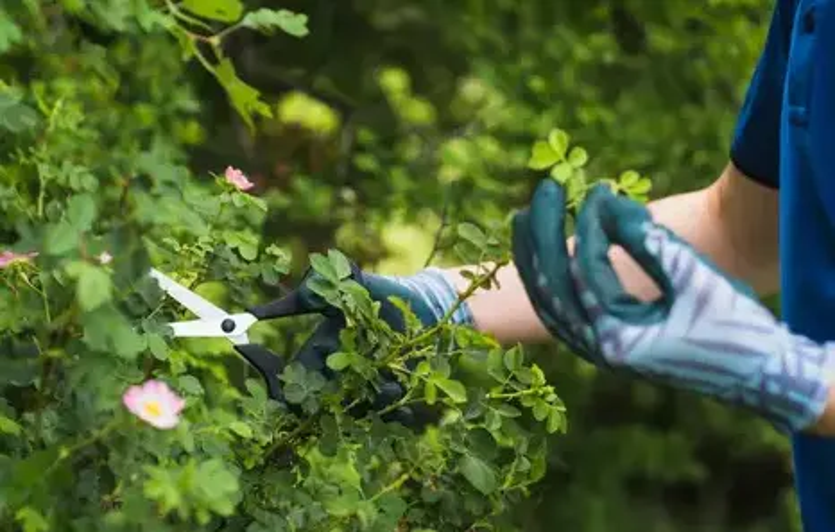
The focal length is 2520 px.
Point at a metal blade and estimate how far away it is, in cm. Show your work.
Pixel: (217, 328)
Endpoints: (172, 328), (257, 319)
Size in pixels = sqrt((257 - 172)**2 + (328 - 319)**2) = 85 px
Physical size ~ 6.1 cm
Depth = focal length * physical size / size in pixels = 2520 * 6.1 / 85 = 180.8 cm
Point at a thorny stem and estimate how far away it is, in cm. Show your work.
Pixel: (454, 307)
Endpoints: (396, 353), (502, 262)
Size in pixels = sqrt((502 - 396)**2 + (353 - 262)**2) = 140 px
Physical size ~ 9.5 cm
Depth = focal length * physical size / size in pixels = 2520 * 9.5 / 140 = 171.0 cm
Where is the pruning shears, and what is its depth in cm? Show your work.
Pixel: (266, 357)
Endpoints: (151, 274), (420, 414)
Size in pixels = sqrt((420 - 151)**2 + (414 - 274)**2) = 303 px
Physical size ~ 21.9 cm
Depth = focal length * physical size / size in pixels = 2520 * 21.9 / 303 = 182.1 cm
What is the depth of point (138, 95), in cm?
255.4
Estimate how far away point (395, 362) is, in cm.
171.9
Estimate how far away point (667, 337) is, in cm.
152.4
